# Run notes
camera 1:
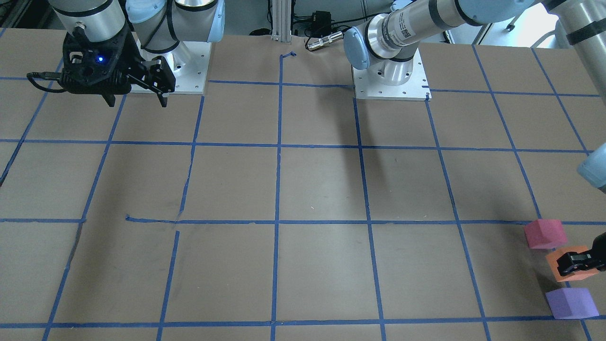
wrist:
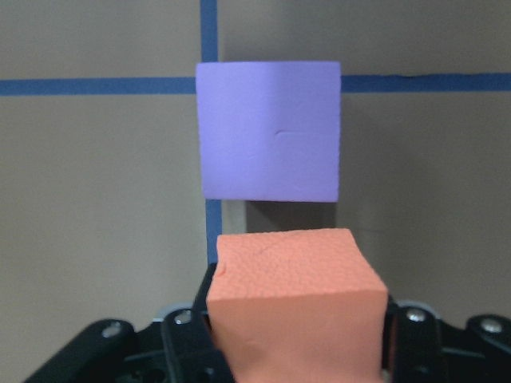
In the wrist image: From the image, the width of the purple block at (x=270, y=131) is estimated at 6.0 centimetres.
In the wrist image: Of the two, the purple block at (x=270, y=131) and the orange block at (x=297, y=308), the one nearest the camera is the orange block.
